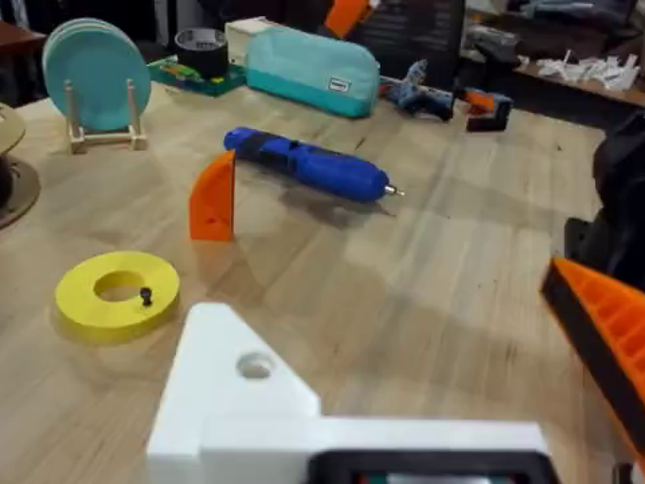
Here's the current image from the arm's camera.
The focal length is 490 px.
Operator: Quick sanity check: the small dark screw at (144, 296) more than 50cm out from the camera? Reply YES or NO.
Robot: NO.
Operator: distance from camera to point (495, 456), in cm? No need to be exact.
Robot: I'd say 10cm.
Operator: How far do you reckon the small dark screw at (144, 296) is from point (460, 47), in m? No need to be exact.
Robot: Roughly 1.63m in a straight line.
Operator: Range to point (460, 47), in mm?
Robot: 1694mm from the camera.
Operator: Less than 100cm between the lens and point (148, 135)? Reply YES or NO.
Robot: YES.
